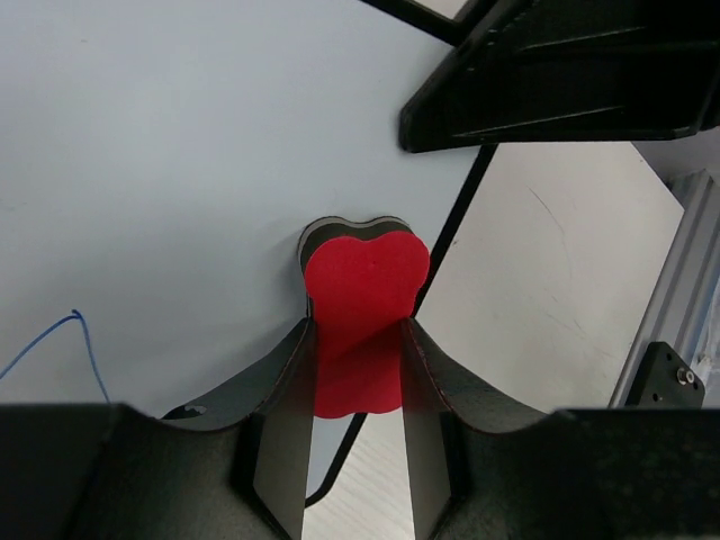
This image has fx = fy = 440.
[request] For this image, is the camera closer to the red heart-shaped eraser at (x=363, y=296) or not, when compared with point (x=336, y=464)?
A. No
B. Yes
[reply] B
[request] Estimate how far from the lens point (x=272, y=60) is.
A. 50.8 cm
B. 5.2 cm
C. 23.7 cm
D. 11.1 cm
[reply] D
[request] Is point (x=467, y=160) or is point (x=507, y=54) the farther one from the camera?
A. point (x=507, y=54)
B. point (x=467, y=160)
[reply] B
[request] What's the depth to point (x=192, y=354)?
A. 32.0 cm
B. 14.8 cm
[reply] B
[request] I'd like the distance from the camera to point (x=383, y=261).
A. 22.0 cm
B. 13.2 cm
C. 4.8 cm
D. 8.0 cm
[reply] B
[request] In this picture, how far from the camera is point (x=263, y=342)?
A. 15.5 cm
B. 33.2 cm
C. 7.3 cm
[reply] A
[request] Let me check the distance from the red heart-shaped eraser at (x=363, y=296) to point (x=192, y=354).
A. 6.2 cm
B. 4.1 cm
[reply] A
